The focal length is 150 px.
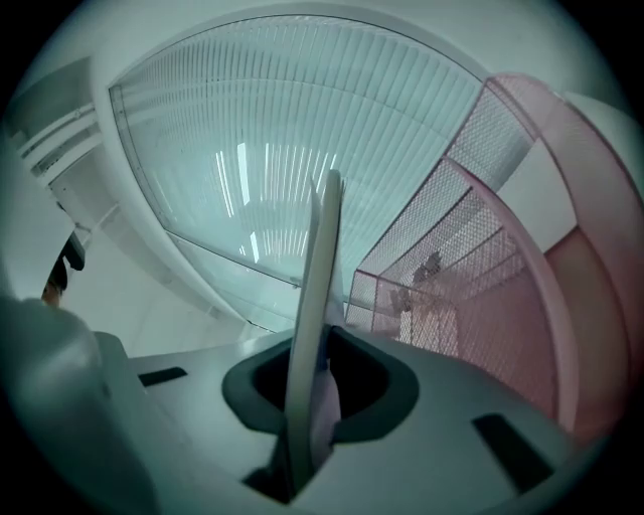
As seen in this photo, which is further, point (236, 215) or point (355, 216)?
point (236, 215)

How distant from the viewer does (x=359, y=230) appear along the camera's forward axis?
521 mm

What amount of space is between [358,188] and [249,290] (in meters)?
1.347

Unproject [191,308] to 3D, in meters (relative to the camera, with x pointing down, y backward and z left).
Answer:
(1.225, -2.767, 3.009)

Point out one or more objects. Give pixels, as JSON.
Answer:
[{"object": "organizer", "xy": [484, 251]}, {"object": "notebook", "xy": [314, 301]}]

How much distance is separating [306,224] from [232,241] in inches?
19.63

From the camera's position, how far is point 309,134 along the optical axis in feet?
1.046

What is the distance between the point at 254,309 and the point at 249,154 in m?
2.204

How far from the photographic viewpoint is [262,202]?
530 millimetres

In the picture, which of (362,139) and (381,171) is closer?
(362,139)

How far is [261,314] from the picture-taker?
2242mm

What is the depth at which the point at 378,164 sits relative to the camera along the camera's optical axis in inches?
13.22

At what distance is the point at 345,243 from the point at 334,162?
12.18 inches

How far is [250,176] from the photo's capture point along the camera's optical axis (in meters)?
0.452

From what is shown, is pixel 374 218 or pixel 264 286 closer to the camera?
pixel 374 218

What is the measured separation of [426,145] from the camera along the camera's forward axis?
0.861ft

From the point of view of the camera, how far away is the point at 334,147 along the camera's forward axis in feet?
1.091

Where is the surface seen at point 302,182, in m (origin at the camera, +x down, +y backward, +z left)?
(-0.221, -0.434, 0.060)
